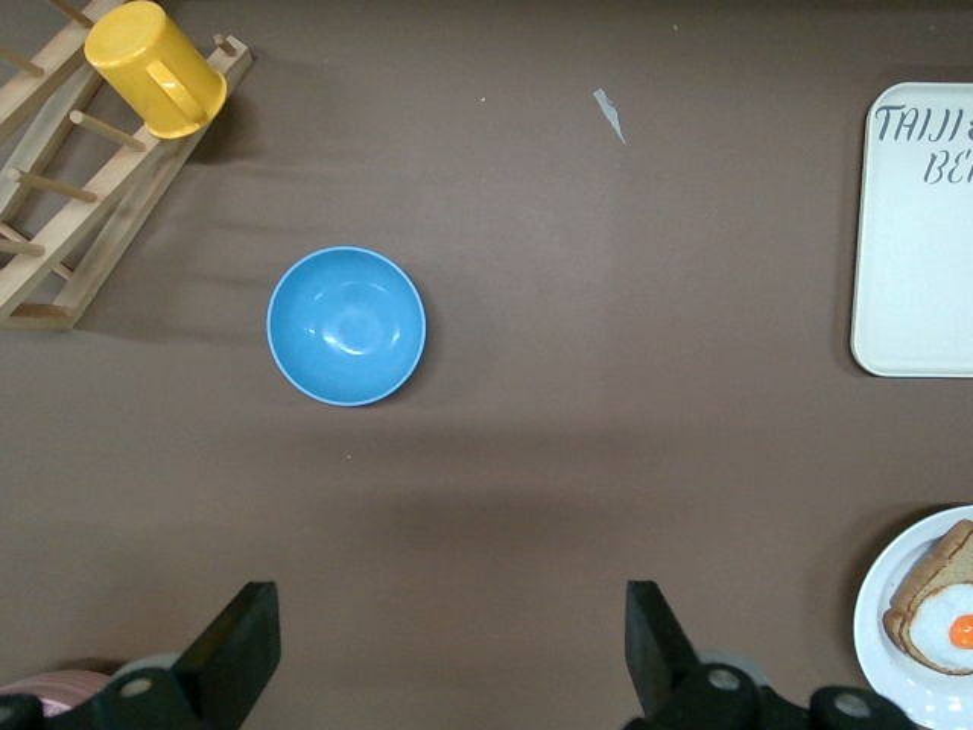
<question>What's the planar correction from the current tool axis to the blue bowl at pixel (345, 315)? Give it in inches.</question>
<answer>4.8 inches left; 3.2 inches up</answer>
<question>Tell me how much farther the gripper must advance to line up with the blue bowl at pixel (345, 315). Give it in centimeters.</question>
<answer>37.9 centimeters</answer>
